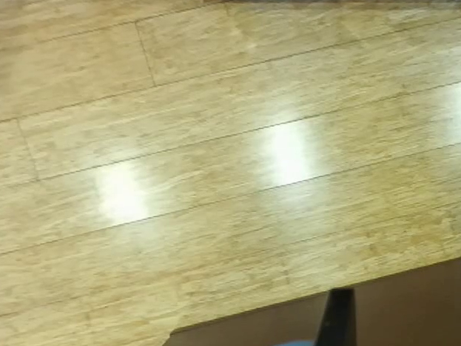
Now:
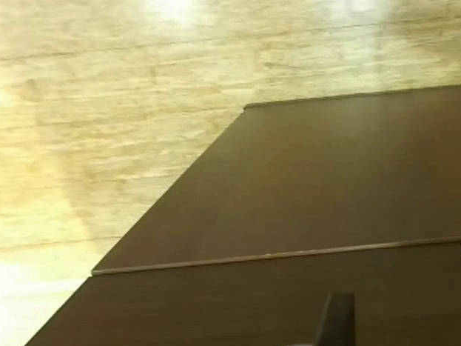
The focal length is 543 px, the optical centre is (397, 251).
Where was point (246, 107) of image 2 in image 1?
[173, 332]
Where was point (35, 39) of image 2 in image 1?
out of view
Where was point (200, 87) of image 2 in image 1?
[130, 321]
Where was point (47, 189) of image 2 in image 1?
out of view
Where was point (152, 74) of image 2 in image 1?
[87, 318]
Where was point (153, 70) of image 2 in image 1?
[88, 314]
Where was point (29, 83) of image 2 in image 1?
out of view
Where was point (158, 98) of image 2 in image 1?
[94, 337]
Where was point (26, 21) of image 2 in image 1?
out of view
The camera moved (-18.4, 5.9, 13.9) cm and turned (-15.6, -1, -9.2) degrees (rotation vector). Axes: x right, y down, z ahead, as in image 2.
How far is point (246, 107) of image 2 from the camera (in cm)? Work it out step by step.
Match in image 1: (173, 332)
Lens distortion: small
Corrected for the turn = (173, 332) rotated by (15.6, 1, 9.2) degrees = (185, 148)
Disparity in x = 185 - 246 = -61 px
Pixels from centre = 185 - 397 = -212 px
Depth = (focal length × move right - pixels from centre × move ahead) / disparity = (543 × (-18.4) - (-212) × 13.9) / (-61) = (-9991.2 - (-2946.8)) / (-61) = -7044.4 / (-61) = 115.5 cm
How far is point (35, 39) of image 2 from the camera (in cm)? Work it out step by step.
Match in image 1: out of view, so can't triangulate
Depth ≈ 107.9 cm
